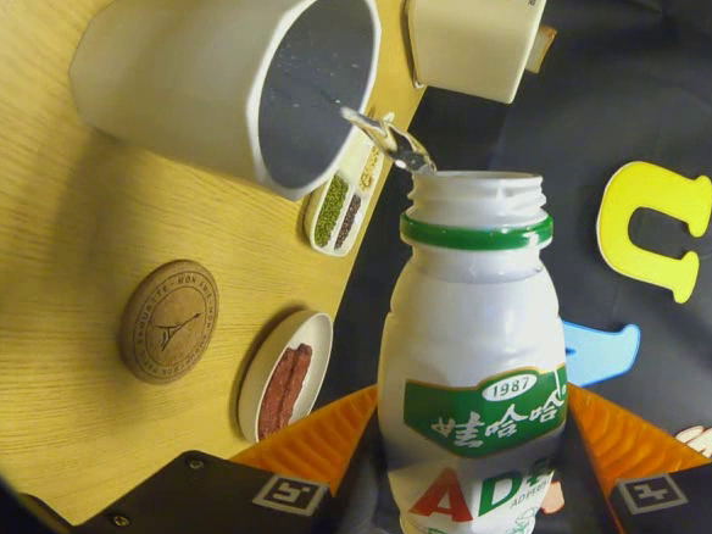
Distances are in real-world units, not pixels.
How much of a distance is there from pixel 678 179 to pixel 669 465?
3.040 ft

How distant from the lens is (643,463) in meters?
0.070

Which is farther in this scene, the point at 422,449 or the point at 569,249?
the point at 569,249

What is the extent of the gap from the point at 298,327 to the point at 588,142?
0.727 meters

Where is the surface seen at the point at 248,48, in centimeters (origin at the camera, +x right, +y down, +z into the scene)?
(-3.1, -5.9, 8.4)

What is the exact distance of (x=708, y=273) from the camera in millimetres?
657

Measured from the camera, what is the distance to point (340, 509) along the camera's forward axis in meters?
0.078

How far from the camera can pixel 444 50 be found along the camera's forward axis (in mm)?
441

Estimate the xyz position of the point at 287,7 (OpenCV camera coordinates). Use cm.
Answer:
(-2.4, -7.3, 8.2)

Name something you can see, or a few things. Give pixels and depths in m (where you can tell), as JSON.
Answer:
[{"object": "white plastic bottle", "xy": [473, 348], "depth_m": 0.090}, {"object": "wooden table", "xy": [16, 178]}, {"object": "round wooden coaster", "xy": [167, 321], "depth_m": 0.232}, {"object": "cream box-shaped appliance", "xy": [478, 27], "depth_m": 0.368}, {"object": "thin clear stream", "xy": [384, 135]}, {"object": "white cup", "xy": [223, 76], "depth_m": 0.088}]

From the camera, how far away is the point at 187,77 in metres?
0.094

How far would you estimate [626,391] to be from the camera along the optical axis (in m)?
0.693

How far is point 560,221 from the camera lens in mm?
719

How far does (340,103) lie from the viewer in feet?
0.487

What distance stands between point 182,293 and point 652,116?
98.6cm

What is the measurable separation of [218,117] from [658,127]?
977 millimetres

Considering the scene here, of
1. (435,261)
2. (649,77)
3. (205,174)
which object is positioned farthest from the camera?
(649,77)

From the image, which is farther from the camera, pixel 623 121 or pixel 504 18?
pixel 623 121
